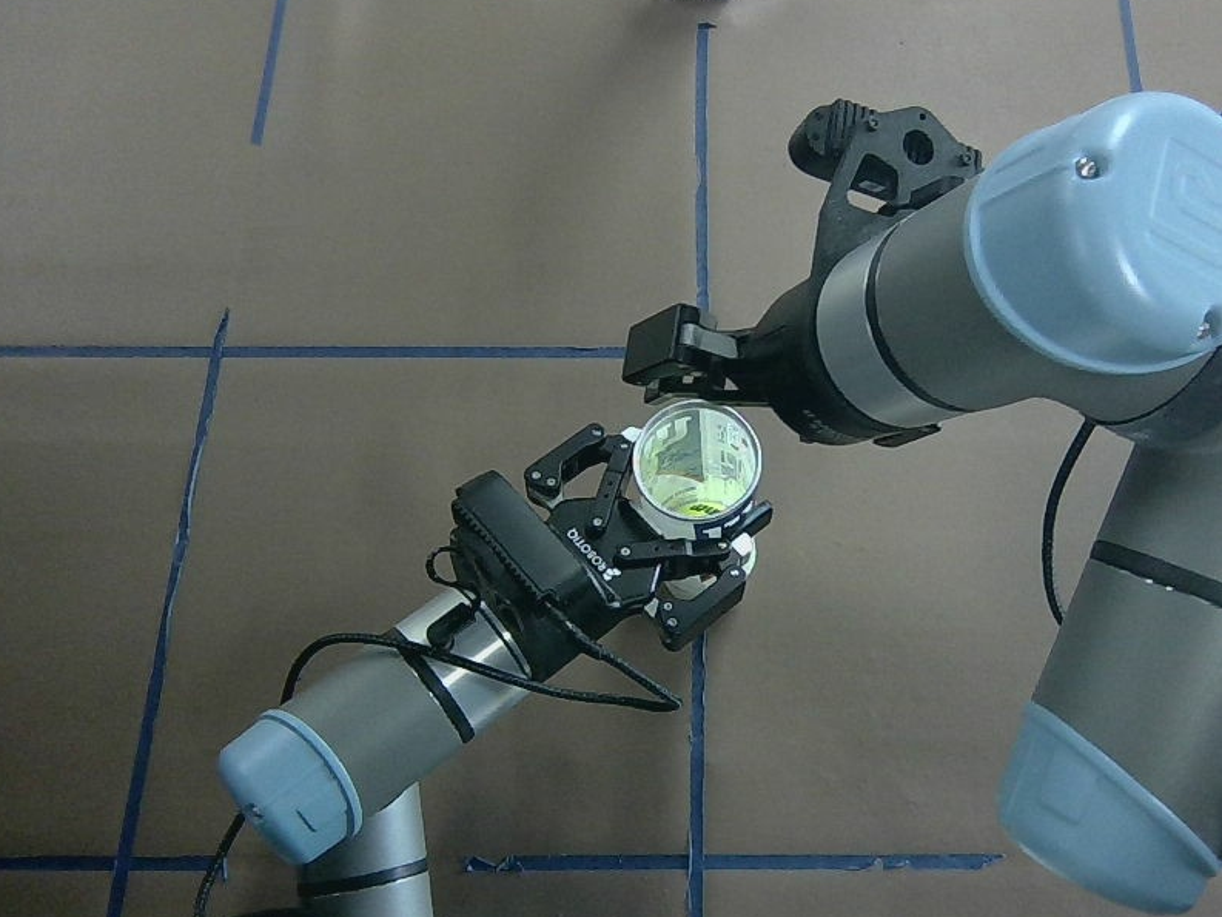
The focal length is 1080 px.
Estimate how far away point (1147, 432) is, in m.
0.358
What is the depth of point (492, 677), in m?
0.575
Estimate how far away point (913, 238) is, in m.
0.366
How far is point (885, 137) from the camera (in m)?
0.439
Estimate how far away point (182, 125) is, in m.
0.974
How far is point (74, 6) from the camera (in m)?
1.024
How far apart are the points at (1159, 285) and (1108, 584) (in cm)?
11.6
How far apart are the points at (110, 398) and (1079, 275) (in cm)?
83.9
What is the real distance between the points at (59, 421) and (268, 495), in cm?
18.6
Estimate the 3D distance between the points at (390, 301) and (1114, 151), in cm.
73.9
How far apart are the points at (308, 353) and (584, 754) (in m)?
0.404
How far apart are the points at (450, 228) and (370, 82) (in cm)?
17.7
